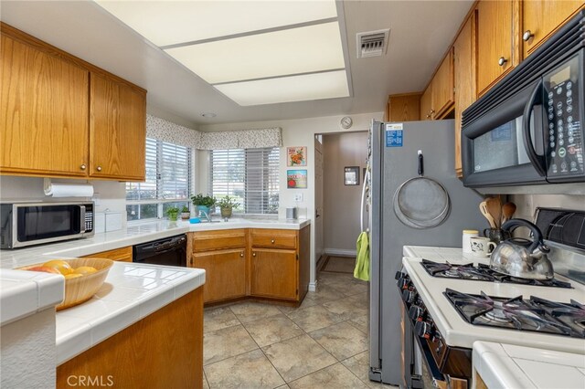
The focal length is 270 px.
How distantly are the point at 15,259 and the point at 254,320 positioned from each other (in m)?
1.84

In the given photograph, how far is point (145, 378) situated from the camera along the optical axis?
0.82 meters

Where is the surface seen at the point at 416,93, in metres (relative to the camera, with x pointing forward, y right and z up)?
(2.50, 1.16, 0.95)

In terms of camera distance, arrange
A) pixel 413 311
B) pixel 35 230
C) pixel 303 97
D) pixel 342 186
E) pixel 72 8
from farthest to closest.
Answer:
pixel 342 186
pixel 303 97
pixel 35 230
pixel 72 8
pixel 413 311

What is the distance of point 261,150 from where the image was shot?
3.72 metres

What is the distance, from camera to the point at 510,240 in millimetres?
1159

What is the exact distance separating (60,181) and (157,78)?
43.7 inches

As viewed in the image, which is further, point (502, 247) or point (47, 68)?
point (47, 68)

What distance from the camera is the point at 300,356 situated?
6.65ft

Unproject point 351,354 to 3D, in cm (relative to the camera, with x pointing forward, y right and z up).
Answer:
(205, 45, -123)

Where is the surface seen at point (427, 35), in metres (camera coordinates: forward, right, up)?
(1.60, 0.81, 0.96)

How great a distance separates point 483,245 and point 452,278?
52cm

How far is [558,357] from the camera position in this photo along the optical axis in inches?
22.6

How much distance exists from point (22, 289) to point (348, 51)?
191cm

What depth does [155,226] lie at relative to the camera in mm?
2631

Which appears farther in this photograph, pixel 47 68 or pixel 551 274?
pixel 47 68

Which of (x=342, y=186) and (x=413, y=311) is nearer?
(x=413, y=311)

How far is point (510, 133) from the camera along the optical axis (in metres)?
0.99

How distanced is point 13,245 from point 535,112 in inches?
100.0

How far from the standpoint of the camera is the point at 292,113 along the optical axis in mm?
3223

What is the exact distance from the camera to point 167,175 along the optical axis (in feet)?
11.0

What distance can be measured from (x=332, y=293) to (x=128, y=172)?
8.45 ft

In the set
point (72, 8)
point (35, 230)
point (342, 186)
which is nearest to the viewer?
point (72, 8)
